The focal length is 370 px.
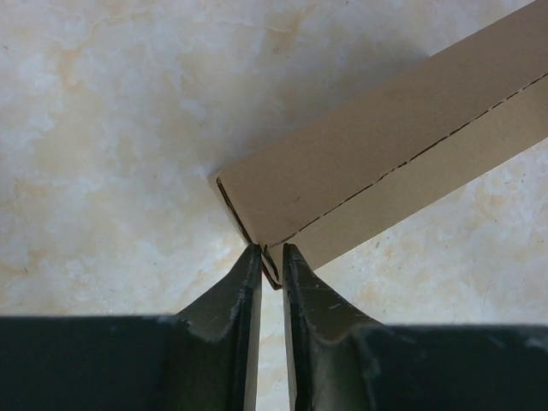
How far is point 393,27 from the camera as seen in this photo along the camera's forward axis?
14.64 inches

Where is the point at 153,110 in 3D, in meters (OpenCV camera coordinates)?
(-0.109, -0.086, 0.333)

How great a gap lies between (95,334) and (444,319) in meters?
0.440

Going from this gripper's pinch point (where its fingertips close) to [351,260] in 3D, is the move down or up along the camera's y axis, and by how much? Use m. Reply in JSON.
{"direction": "down", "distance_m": 0.037}

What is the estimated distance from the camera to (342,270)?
14.89 inches

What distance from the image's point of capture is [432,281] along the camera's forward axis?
400mm

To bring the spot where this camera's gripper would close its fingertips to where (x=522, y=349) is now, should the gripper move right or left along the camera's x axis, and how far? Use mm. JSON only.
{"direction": "right", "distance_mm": 22}

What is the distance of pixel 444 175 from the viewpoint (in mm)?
188

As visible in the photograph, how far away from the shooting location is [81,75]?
319 millimetres

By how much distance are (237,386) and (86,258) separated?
1.046 ft

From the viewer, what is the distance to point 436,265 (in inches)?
15.70

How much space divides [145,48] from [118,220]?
0.512 feet

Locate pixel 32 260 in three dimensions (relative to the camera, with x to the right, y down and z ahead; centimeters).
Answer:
(-21.2, 4.8, 32.1)

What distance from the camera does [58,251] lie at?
0.325 meters

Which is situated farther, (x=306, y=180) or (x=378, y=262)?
(x=378, y=262)

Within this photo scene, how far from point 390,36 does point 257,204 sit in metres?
0.290

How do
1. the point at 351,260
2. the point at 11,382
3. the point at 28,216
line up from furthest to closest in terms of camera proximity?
the point at 351,260 → the point at 28,216 → the point at 11,382

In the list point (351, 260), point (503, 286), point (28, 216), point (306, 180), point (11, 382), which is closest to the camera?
point (11, 382)

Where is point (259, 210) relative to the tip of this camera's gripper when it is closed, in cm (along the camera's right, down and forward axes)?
(-0.6, -1.7, 2.3)

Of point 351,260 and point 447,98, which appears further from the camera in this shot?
point 351,260

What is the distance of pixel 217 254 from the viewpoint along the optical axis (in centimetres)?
35.3

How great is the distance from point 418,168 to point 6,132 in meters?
0.328

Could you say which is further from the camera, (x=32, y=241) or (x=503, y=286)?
(x=503, y=286)

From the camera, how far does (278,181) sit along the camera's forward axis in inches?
7.15

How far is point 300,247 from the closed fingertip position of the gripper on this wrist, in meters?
0.024

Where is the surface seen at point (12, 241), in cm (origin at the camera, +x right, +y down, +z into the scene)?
(-22.7, 3.2, 31.7)

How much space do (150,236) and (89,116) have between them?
118 mm
